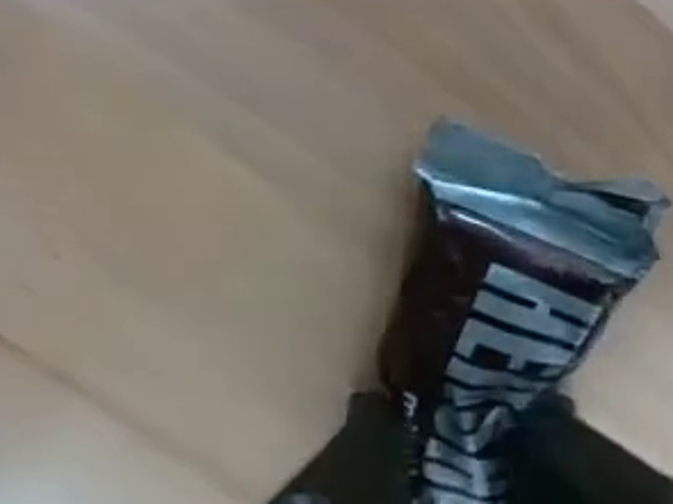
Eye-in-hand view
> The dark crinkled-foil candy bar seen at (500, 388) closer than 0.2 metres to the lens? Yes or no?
Yes.
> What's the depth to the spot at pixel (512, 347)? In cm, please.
Depth: 8.8 centimetres.
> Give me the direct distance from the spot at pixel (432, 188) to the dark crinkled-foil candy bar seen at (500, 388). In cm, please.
Approximately 2.7 centimetres.
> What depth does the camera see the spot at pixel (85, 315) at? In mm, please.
Roughly 107 millimetres.
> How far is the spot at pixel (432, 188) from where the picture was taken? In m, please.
It's roughly 0.085 metres from the lens.
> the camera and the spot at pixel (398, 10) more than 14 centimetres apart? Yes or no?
No.
